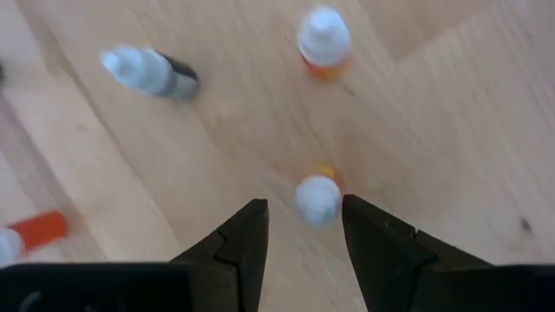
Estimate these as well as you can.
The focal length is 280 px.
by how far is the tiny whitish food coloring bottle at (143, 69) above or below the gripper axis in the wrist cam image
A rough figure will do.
5 centimeters up
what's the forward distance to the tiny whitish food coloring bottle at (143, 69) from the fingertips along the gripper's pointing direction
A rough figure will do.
About 1 centimeter
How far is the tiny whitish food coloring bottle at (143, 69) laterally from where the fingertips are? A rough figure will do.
6 centimeters left
